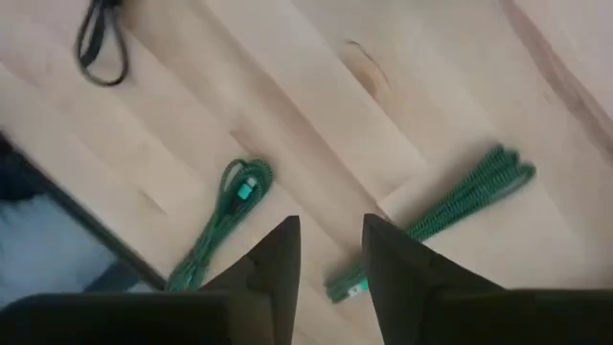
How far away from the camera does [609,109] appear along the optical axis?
187 millimetres

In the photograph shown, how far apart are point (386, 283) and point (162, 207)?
0.739 feet

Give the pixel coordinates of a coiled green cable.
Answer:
(450, 207)

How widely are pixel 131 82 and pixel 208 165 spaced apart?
0.080m

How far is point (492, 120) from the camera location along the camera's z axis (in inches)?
7.81

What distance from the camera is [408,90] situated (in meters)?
0.200

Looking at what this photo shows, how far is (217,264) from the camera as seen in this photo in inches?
10.62

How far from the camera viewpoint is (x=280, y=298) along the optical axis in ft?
0.202

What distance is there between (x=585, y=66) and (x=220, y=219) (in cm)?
25.7

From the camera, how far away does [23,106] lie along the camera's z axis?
0.245 metres

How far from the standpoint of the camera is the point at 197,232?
26.2cm

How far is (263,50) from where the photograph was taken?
0.204m

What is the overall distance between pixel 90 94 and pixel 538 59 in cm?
30.6

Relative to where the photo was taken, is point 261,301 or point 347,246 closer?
point 261,301

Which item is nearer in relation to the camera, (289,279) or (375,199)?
(289,279)

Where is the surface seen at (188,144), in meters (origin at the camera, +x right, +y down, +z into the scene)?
(-0.088, -0.023, 0.235)

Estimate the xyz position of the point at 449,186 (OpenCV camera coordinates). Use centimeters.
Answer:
(10.2, 0.9, 21.8)
